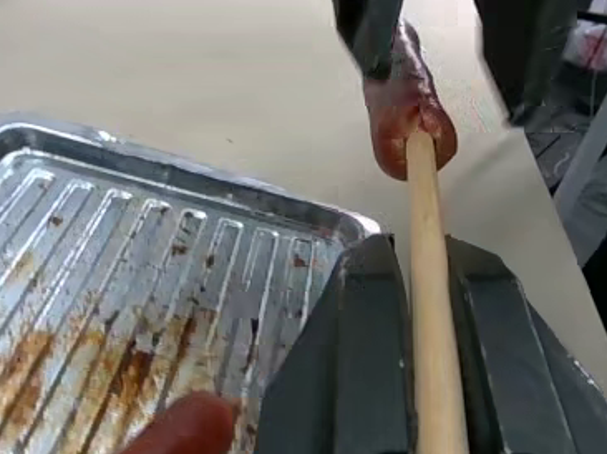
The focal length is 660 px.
Depth-wise, of the point at <236, 260> and the wooden skewer @ <435, 428>, the nearer is the wooden skewer @ <435, 428>.
Relative to the camera, the point at <194, 416> sits at a depth of 6 in.
The distance between the lens and the point at <98, 232> is 8 in.
The actual distance between the point at <126, 156> and the wooden skewer @ <435, 428> is close to 8 in.
Judging by eye, the point at <77, 322> is 7 in from the camera.
